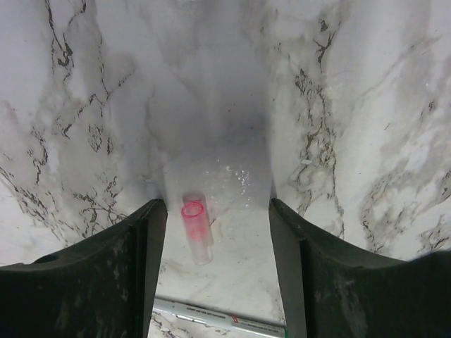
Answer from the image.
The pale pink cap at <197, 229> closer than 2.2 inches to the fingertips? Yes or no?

Yes.

